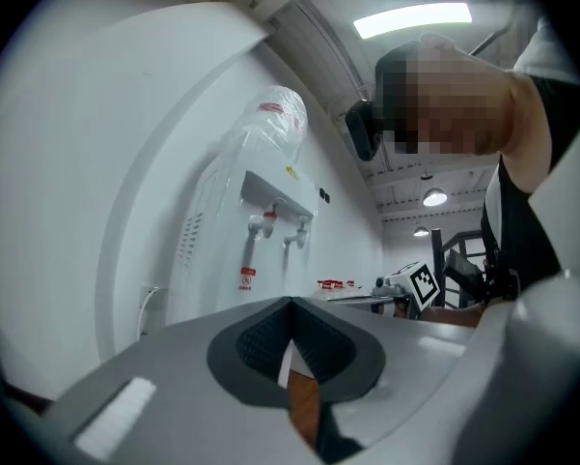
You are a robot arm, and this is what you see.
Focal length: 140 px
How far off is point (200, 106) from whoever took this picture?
The range from the camera to point (200, 106) is 522 mm.
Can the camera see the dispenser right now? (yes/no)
yes
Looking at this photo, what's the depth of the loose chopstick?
I don't see the loose chopstick anywhere in the frame.
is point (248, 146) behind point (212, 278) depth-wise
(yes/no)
yes
